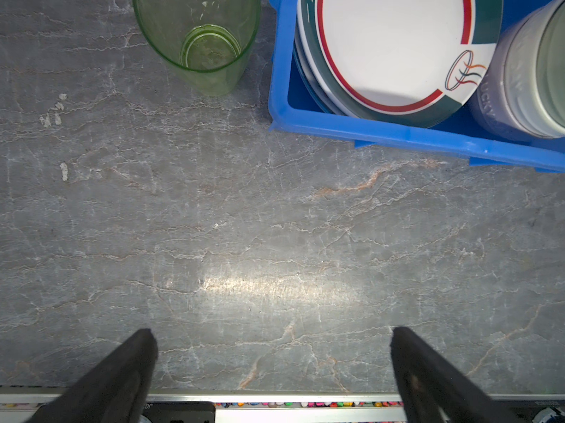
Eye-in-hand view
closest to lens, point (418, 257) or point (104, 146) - point (104, 146)
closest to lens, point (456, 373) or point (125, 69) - point (456, 373)
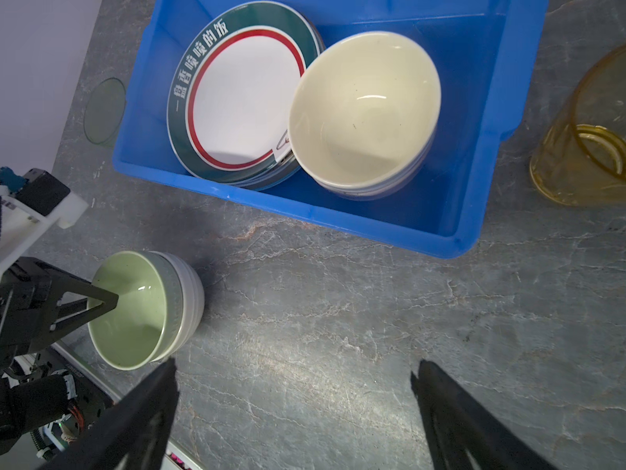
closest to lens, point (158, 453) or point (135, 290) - point (158, 453)
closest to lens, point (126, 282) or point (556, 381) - point (556, 381)
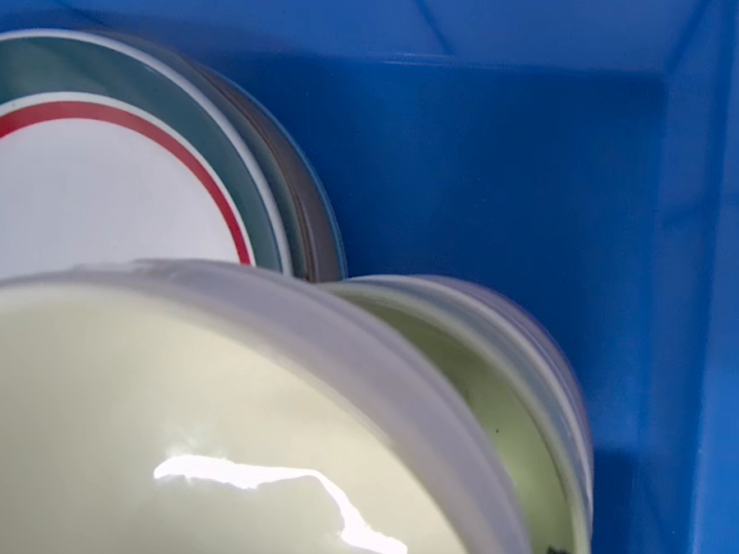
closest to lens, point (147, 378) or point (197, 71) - point (147, 378)
